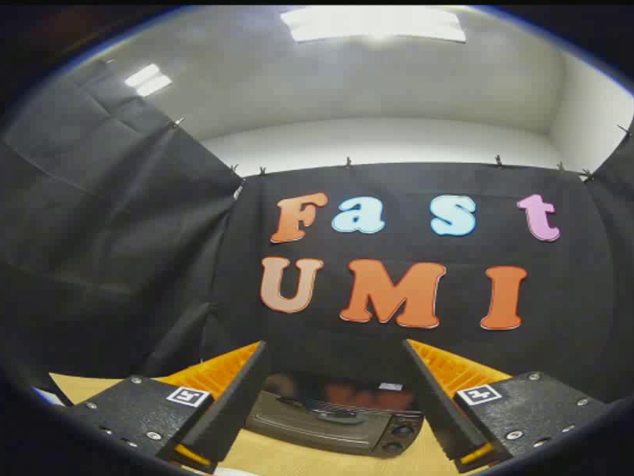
[request] Where along the depth axis is the surface at (x=172, y=390), counting from the camera?
[reply] 6.7 centimetres.
[request] Estimate depth: the surface at (x=384, y=314).
[reply] 77.6 centimetres.
[request] How far apart are the surface at (x=365, y=325) and the surface at (x=172, y=390) in real space, point to point?
[reply] 79.9 centimetres.
[request] Depth of the surface at (x=496, y=292) from the viewer?
[reply] 65.8 centimetres.
[request] Does the surface at (x=472, y=331) or the surface at (x=207, y=407) sit farther from the camera?
[reply] The surface at (x=472, y=331).
